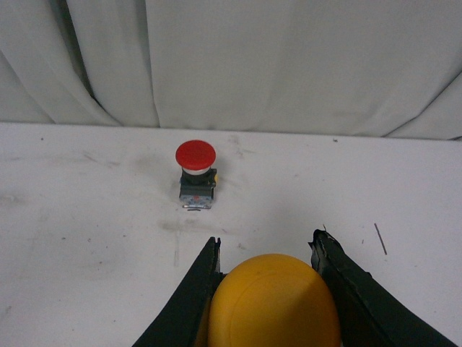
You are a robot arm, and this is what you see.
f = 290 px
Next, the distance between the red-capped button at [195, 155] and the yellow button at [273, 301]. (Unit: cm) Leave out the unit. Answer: 21
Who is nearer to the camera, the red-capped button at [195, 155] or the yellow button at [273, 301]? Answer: yellow button
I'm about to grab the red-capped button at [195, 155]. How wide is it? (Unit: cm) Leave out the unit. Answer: 4
